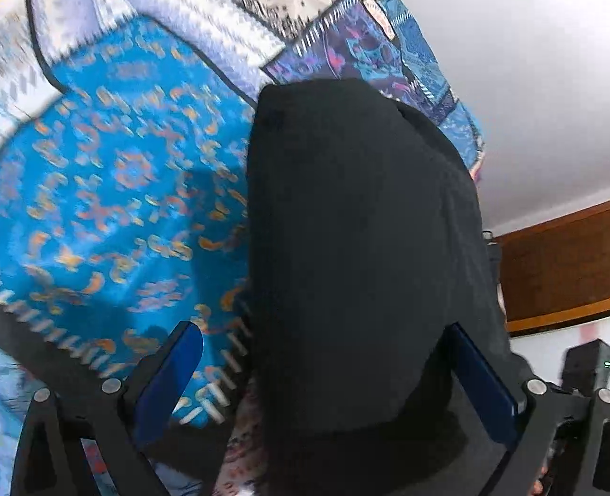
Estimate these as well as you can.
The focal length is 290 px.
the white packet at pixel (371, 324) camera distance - not found
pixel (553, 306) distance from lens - 51.9 inches
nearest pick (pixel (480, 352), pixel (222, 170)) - pixel (480, 352)
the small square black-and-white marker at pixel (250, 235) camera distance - no small square black-and-white marker in this image
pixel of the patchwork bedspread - (123, 183)
